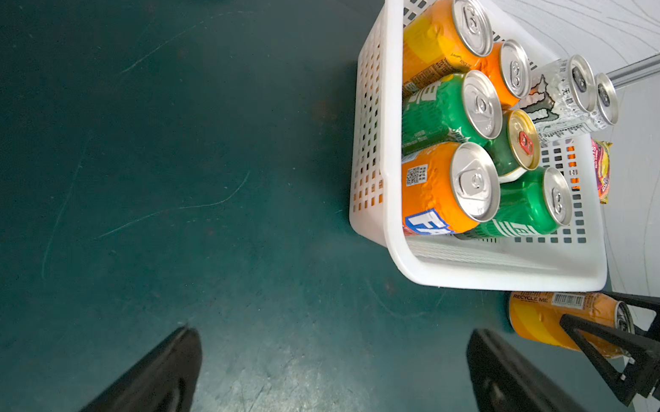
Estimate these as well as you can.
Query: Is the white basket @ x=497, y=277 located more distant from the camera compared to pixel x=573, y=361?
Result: No
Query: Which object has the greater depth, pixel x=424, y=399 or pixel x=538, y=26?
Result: Pixel x=538, y=26
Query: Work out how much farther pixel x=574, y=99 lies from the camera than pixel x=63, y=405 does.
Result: 77 millimeters
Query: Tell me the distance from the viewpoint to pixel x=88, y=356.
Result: 180 millimeters
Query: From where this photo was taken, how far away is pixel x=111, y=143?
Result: 193 millimeters
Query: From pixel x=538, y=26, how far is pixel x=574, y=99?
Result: 422 millimeters
